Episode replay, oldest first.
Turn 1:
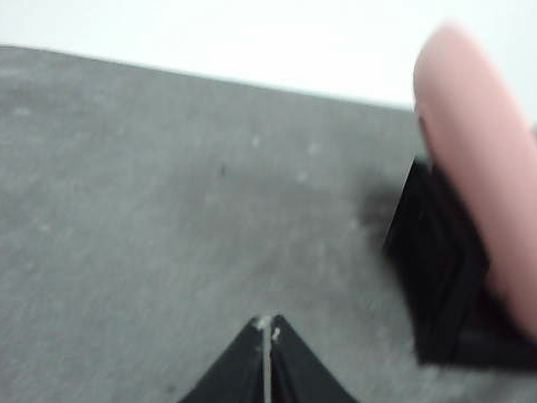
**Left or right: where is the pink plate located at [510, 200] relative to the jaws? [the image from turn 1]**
Right.

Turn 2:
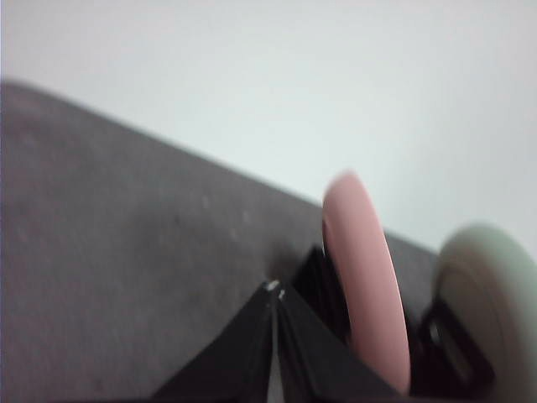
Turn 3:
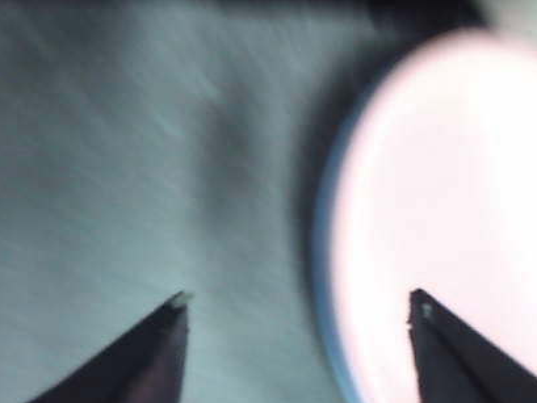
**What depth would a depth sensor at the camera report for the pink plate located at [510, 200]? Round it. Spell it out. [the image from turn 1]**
Twenty-two centimetres.

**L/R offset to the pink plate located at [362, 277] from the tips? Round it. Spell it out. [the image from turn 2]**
Six centimetres right.

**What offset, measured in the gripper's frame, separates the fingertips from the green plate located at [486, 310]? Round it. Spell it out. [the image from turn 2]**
Eighteen centimetres right; thirteen centimetres down; seventeen centimetres forward.

